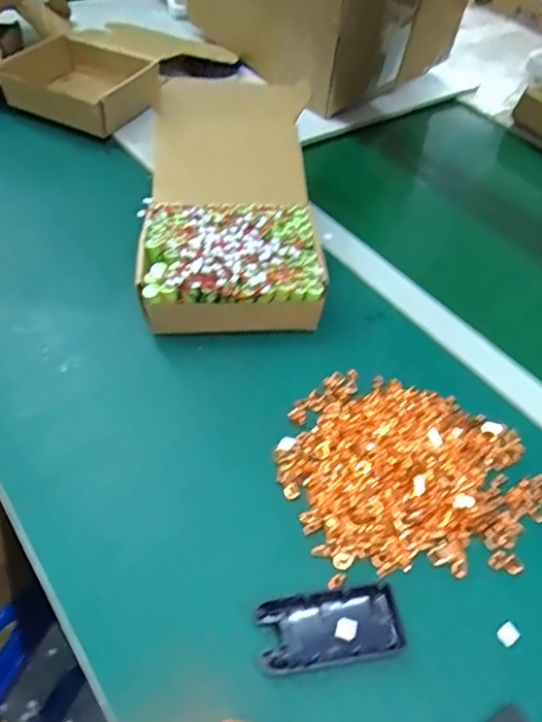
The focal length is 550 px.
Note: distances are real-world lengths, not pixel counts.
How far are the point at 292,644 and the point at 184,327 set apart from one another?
0.922ft

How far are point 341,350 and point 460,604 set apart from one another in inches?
9.73

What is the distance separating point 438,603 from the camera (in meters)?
0.386

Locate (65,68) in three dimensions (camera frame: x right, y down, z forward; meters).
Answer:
(-0.293, -0.417, 0.785)

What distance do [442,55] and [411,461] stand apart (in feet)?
2.405

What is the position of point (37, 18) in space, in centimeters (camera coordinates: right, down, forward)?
(-39.7, -58.2, 93.6)

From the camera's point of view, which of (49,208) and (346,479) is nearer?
(346,479)

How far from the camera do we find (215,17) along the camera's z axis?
848 millimetres

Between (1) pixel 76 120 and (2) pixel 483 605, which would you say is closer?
(2) pixel 483 605

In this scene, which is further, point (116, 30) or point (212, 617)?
point (116, 30)

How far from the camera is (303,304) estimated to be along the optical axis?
0.502 meters

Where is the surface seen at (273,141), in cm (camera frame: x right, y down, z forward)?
(0.3, -25.2, 63.1)

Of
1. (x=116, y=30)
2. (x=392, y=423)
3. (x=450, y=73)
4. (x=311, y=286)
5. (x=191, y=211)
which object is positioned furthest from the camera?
(x=450, y=73)

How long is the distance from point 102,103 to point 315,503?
564mm

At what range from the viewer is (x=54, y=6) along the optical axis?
96.7 cm

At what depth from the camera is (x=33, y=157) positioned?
0.657 m

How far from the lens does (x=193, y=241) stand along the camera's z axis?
1.684ft

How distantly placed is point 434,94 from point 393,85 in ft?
0.310

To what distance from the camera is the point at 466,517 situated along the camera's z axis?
0.416 m

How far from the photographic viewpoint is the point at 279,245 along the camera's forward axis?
524mm

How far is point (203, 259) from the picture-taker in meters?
0.496

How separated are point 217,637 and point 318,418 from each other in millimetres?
291

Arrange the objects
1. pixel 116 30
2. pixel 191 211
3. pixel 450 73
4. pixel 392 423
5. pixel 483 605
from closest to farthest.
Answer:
pixel 483 605 < pixel 392 423 < pixel 191 211 < pixel 116 30 < pixel 450 73
